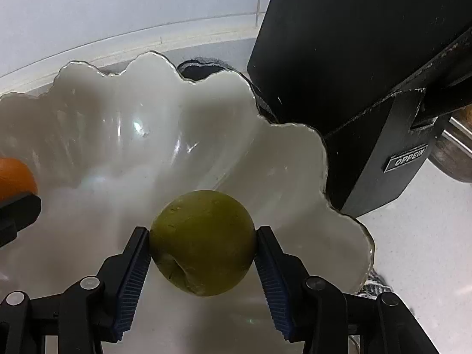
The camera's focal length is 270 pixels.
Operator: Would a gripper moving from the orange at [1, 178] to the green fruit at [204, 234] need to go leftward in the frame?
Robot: no
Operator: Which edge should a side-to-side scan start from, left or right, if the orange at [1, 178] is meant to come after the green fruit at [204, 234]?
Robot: right
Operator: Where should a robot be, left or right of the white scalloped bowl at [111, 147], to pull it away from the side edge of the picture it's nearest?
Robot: right
